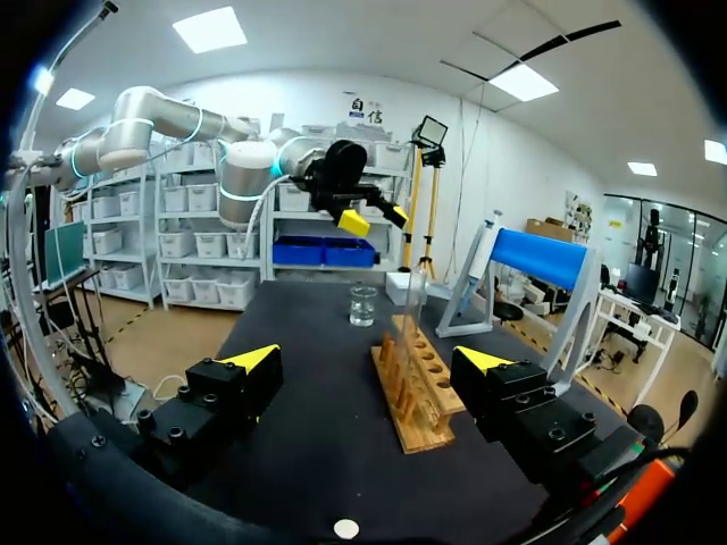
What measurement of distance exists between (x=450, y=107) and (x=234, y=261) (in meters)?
2.90

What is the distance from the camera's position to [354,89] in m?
2.10

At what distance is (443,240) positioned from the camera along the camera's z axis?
269.6 centimetres

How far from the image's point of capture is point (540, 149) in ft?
8.85

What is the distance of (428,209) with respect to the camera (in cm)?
254.8

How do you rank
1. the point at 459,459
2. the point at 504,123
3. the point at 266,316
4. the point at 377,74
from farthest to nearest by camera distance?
the point at 504,123 → the point at 377,74 → the point at 266,316 → the point at 459,459

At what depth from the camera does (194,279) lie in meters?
1.80

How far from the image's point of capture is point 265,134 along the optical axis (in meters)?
2.06

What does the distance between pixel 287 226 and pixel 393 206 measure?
2195mm

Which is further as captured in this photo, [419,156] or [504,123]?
[504,123]

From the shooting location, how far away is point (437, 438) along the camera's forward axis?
0.24 m

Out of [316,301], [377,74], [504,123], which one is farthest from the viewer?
[504,123]

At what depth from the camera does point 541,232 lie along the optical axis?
2.64 metres

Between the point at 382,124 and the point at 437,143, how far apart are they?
0.81 metres

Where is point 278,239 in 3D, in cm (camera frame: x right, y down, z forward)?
(-87.9, -26.6, 223.4)

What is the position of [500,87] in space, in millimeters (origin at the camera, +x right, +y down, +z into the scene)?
(1460, -1973, 1798)

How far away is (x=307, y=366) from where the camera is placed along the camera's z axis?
0.40 meters

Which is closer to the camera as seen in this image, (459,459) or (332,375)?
(459,459)

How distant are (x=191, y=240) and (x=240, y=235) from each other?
64.3 cm

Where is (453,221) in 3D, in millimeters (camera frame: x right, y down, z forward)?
(1002, -519, 2666)

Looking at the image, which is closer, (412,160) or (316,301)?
(316,301)

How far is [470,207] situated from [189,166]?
306.2 cm

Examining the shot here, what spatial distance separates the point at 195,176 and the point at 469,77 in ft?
10.22
